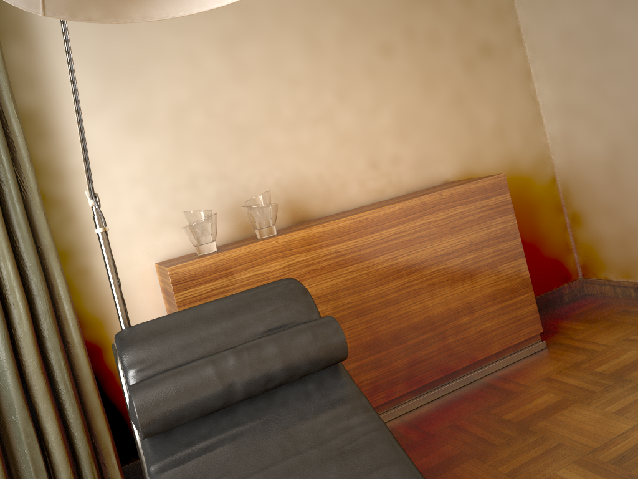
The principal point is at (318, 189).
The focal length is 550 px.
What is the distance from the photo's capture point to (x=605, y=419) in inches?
77.8

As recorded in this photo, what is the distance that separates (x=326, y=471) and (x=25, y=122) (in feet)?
6.16

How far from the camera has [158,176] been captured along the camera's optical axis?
2504 millimetres

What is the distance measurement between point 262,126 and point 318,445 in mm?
1694

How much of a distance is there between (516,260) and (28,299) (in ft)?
7.04

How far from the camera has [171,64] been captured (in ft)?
8.43

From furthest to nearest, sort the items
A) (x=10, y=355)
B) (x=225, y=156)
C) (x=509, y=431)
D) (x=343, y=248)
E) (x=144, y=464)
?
(x=225, y=156) > (x=343, y=248) > (x=509, y=431) > (x=10, y=355) > (x=144, y=464)

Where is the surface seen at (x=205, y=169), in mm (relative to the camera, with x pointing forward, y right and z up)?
(2592, -533, 94)

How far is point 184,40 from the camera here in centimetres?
260

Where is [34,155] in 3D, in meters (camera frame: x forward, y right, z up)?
(2.32, -1.20, 0.14)

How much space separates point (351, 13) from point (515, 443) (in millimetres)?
2173

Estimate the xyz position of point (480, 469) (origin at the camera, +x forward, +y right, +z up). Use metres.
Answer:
(1.86, 0.55, -0.94)

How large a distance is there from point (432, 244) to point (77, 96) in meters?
1.62

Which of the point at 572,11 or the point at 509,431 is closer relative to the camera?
the point at 509,431

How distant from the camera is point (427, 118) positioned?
310 centimetres

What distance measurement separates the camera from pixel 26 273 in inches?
78.7

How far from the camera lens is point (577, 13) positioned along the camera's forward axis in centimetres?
306

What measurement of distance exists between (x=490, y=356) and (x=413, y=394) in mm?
451

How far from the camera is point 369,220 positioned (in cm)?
241

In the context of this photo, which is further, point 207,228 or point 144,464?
point 207,228

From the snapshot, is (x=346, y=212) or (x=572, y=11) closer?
(x=346, y=212)

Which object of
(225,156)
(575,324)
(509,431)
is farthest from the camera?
(575,324)

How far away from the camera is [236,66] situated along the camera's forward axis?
8.83ft
